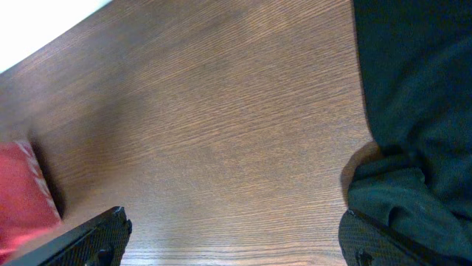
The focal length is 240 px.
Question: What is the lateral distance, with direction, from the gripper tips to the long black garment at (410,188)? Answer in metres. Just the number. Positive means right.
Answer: 0.17

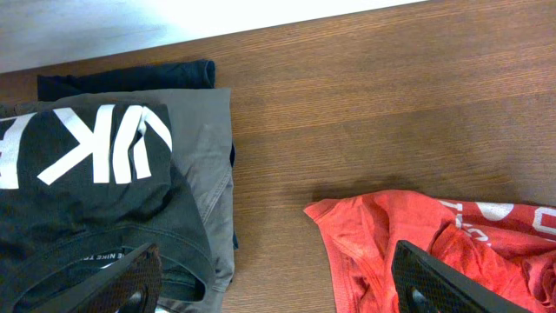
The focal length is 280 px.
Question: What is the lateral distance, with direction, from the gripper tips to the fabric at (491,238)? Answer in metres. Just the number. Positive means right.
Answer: 0.24

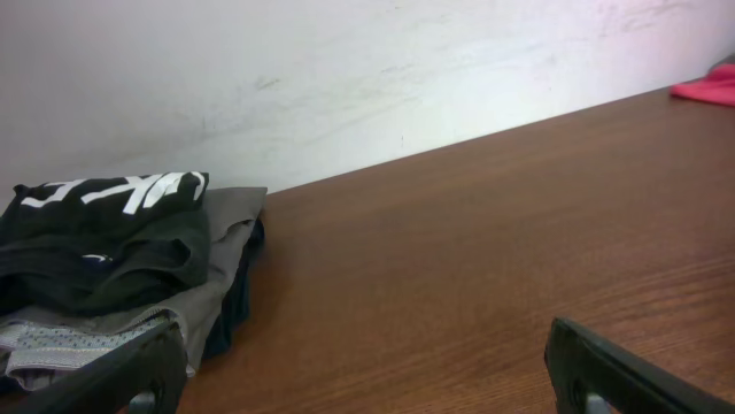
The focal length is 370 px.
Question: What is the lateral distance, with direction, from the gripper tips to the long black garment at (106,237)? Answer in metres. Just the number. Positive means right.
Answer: -0.25

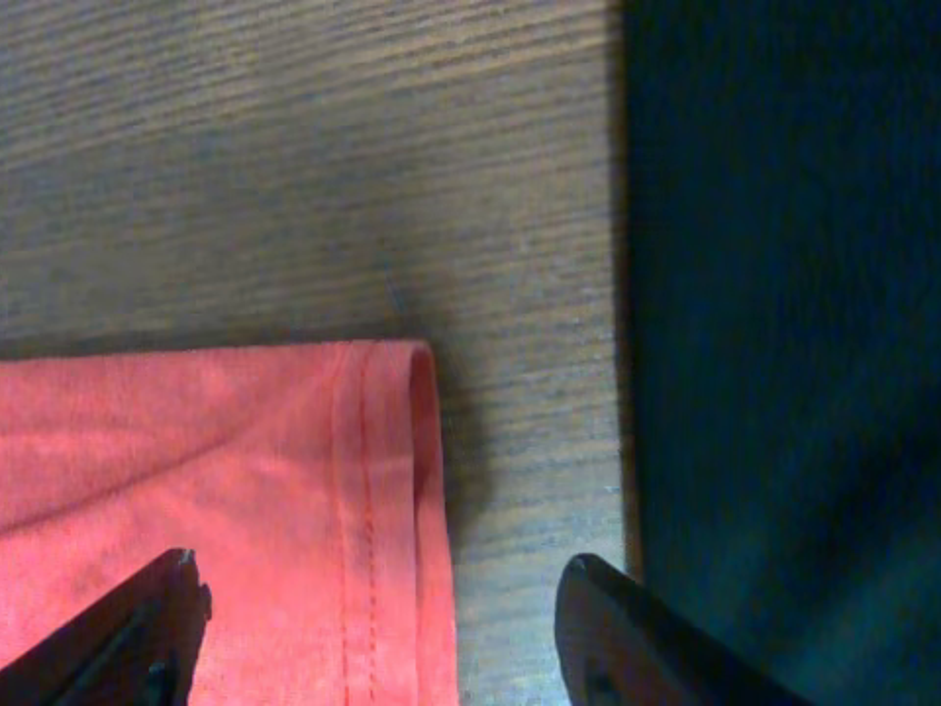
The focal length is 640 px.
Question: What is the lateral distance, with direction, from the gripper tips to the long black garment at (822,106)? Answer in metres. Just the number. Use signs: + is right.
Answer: 0.08

